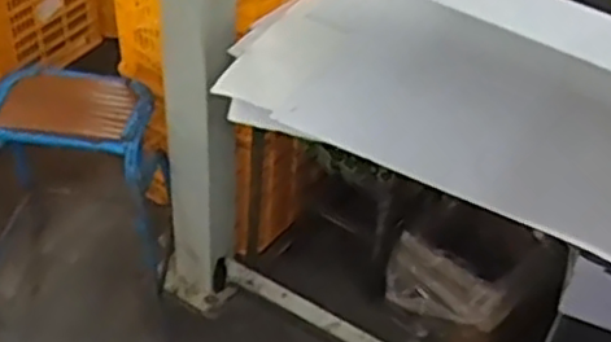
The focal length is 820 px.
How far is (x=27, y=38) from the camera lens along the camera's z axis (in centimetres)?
227.1

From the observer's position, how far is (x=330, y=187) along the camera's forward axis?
1.754 m

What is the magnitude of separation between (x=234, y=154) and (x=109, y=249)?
19.57 inches

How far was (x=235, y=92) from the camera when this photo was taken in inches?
53.25

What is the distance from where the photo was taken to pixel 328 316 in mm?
1722

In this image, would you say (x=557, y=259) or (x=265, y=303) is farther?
(x=265, y=303)

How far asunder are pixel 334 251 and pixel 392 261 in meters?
0.168

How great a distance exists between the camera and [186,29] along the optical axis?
1.457 m

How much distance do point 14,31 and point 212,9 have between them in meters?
1.000

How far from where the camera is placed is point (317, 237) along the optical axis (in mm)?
1812

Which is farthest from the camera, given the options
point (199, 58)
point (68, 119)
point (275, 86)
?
point (68, 119)

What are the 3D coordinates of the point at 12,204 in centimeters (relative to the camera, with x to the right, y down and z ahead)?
(-65.6, 7.5, 187.3)

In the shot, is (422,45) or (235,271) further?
(235,271)

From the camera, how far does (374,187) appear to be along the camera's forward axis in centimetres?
167.1

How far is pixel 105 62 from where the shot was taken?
8.206ft

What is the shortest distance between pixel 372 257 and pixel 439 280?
0.597 ft

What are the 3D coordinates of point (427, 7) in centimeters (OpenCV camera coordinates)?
(22.5, -30.2, 150.0)

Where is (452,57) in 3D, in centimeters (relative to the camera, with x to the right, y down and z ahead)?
(25.7, -19.8, 141.8)

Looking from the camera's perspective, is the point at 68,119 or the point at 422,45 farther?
the point at 68,119

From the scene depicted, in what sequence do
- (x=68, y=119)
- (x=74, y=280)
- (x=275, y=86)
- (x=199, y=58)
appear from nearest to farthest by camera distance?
(x=275, y=86) < (x=199, y=58) < (x=68, y=119) < (x=74, y=280)

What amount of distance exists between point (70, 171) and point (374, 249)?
0.728 meters

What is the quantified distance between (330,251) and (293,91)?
0.560 m

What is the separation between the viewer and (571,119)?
1.219 metres
